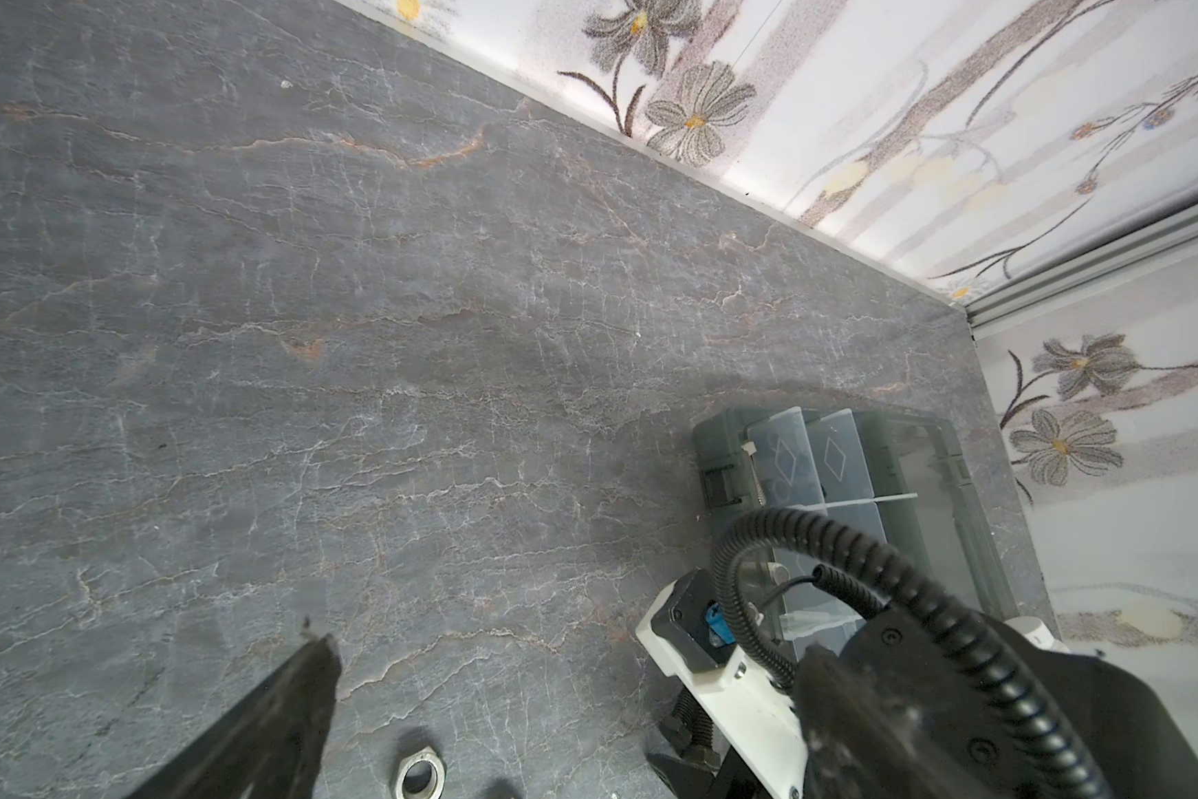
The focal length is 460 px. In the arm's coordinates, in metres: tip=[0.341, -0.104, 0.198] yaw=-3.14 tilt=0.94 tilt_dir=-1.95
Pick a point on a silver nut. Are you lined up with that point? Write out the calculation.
Silver nut: at (419, 777)
Going straight down, the gripper lands at: (404, 622)
Error right in the image ≈ 0.015 m
Error up in the image ≈ -0.065 m
Image right, in the arm's axes = (cos(yaw), sin(yaw)) = (cos(-3.14), sin(-3.14)) = (-1.000, -0.002)
Image up, in the arm's axes = (-sin(yaw), cos(yaw)) = (0.002, -1.000)
Move = error right × image right + error up × image up = 0.015 × (-1.000, -0.002) + (-0.065) × (0.002, -1.000) = (-0.015, 0.065) m
Target = tip + move = (0.341, -0.104) + (-0.015, 0.065) = (0.326, -0.039) m
Length of the move = √((-0.015)² + 0.065²) = 0.067 m
Lined up (within 0.02 m)? 0.067 ≥ 0.02, so no
